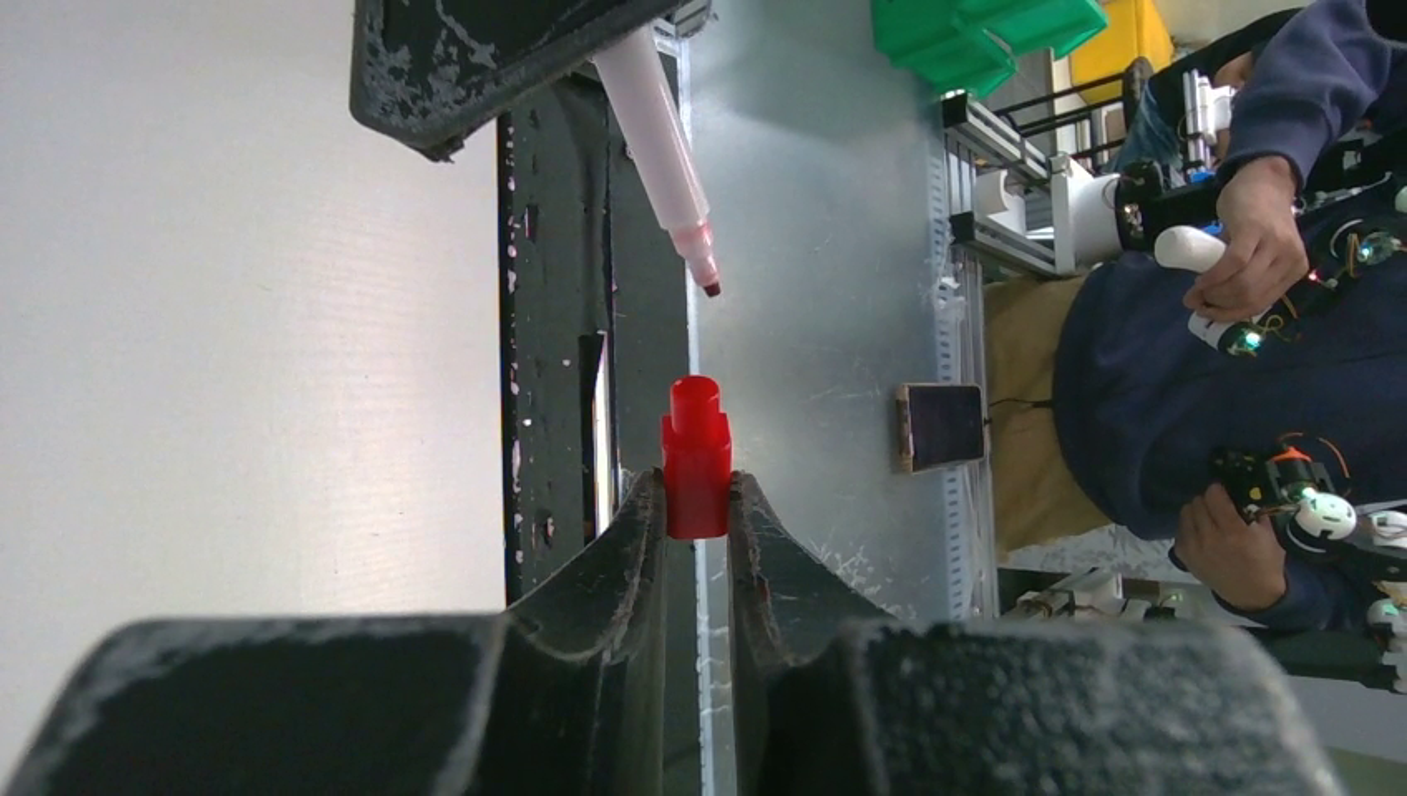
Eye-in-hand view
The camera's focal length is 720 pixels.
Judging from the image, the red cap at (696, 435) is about one inch long.
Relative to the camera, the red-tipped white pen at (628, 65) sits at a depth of four inches.
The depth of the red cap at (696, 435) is five inches.
